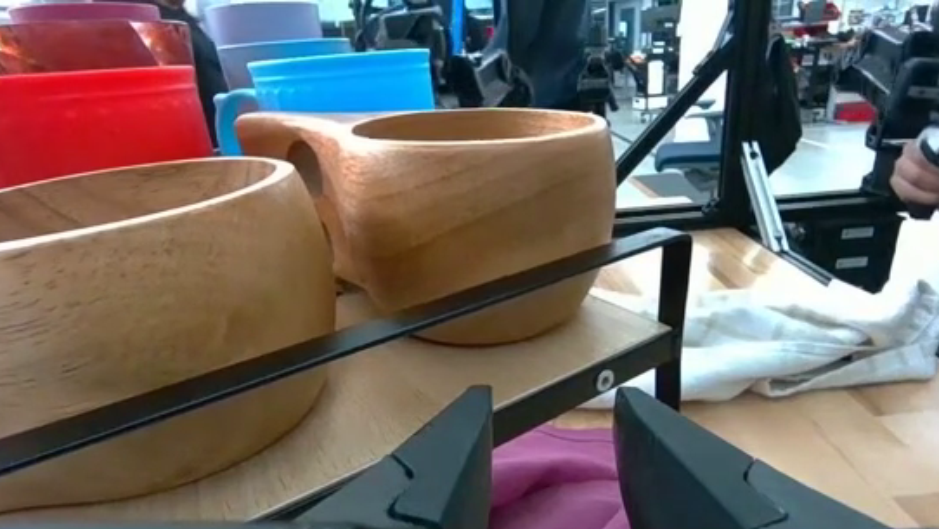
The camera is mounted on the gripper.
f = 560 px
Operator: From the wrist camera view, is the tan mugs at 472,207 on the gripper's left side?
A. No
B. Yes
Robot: B
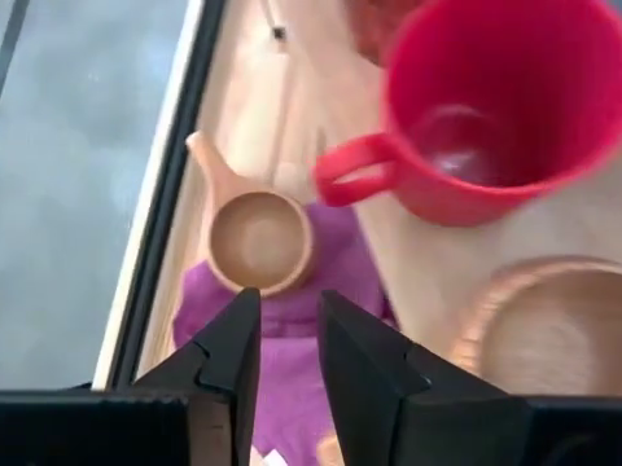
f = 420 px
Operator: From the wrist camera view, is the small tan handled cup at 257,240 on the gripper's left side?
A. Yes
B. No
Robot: A
